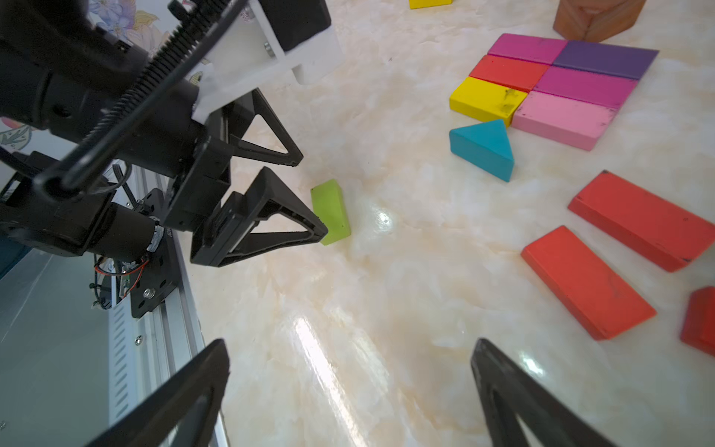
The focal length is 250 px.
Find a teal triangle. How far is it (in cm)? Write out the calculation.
Position in the image: (488, 134)
Opposite edges: (482, 146), (494, 120)
Apparent span = √((494 − 482)² + (146 − 120)²) = 29 px
Real span ≈ 2.4 cm
Distance from the camera = focal length × real span / apparent span = 250 × 2.4 / 29 = 20.7 cm
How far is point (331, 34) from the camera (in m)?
0.126
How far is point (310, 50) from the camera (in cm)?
12.7
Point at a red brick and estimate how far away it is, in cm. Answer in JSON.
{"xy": [599, 298], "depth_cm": 14.7}
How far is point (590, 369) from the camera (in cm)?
14.7
